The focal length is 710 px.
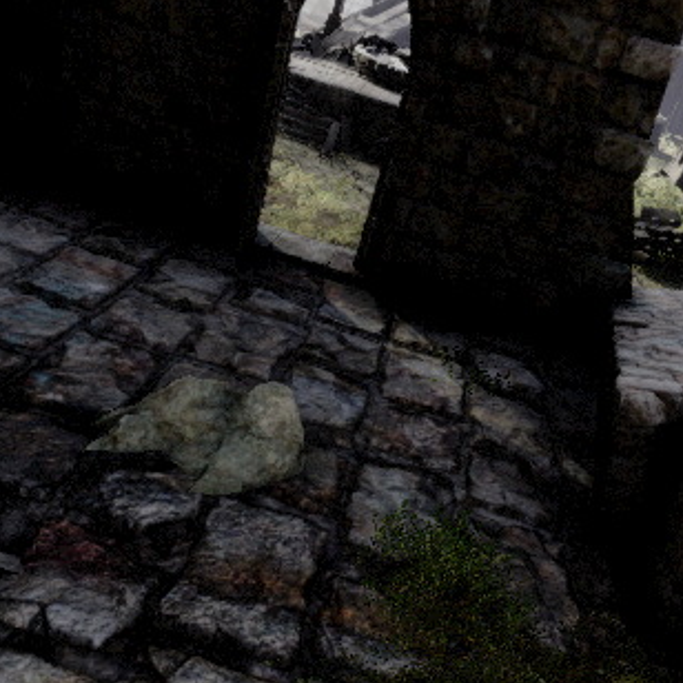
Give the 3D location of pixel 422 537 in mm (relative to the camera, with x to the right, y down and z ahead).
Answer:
(567, 1389, 4872)

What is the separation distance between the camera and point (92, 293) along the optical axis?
7309 millimetres

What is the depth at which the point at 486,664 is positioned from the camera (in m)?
4.30

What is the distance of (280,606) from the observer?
4.46 m

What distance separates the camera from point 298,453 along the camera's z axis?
5684 mm

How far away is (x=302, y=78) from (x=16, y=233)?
55.3 feet

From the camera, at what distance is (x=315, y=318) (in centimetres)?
820

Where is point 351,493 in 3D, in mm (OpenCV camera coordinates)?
(81, 1233, 5594)

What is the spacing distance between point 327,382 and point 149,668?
3564 mm

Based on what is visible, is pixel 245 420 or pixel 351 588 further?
pixel 245 420

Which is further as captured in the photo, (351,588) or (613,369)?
(613,369)

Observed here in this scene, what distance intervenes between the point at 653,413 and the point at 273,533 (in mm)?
2918

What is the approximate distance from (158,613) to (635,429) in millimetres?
3581

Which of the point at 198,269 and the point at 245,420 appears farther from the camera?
the point at 198,269

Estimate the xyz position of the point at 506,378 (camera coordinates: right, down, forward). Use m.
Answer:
(1.88, 0.45, 8.03)

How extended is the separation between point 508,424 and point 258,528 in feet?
10.6

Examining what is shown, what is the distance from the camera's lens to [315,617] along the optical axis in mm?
4454

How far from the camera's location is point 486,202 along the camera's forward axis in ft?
28.5

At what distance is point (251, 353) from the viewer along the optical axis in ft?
23.4

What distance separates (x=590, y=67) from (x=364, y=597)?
20.4 feet

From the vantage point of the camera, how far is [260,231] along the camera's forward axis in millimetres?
9845

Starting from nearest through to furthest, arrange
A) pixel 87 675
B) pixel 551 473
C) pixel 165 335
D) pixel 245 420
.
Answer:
pixel 87 675
pixel 245 420
pixel 551 473
pixel 165 335

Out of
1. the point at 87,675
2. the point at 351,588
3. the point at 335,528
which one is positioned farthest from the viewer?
the point at 335,528
